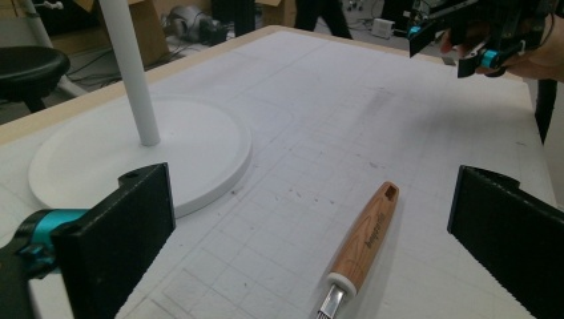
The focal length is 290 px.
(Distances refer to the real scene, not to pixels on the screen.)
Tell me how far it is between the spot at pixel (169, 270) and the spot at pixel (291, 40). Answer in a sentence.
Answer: The vector from the spot at pixel (169, 270) to the spot at pixel (291, 40) has a length of 57.7 cm.
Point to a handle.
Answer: (365, 239)
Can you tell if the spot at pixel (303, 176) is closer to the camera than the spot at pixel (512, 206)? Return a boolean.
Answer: False
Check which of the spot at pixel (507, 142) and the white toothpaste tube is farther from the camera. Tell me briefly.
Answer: I can't spot any white toothpaste tube.
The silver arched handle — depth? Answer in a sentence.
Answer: The camera can't see the silver arched handle from here.
